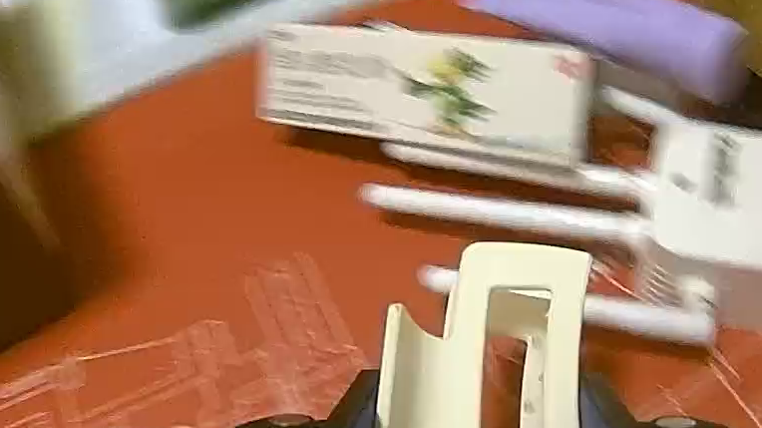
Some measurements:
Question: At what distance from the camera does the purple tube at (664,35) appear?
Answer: 24.3 centimetres

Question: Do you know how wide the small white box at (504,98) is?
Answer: 3.9 centimetres

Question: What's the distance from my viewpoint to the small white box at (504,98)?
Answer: 24.7 centimetres

